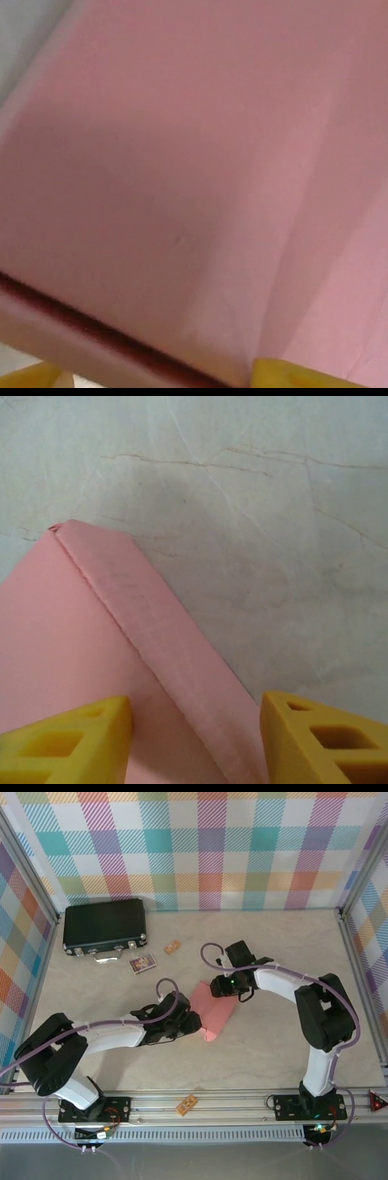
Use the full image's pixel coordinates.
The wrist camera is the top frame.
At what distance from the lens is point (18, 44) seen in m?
0.10

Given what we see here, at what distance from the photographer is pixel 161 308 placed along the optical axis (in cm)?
8.8

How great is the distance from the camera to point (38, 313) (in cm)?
7.6

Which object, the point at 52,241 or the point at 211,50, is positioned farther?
the point at 211,50

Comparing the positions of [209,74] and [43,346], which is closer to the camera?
[43,346]

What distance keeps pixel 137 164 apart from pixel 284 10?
0.06m

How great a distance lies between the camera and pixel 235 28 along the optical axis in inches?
4.19

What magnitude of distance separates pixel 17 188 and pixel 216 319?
0.05 m

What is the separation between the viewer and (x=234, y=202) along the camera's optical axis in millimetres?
102

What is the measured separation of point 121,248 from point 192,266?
0.056 feet

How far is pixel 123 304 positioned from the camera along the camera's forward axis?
0.08 metres

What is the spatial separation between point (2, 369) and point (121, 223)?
51 millimetres

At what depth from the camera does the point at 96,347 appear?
0.265 ft

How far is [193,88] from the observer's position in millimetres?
99

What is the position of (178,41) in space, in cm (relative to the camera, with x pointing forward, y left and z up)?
(9.9, 0.3, 3.3)

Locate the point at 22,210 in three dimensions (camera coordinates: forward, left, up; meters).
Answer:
(0.076, 0.030, -0.003)
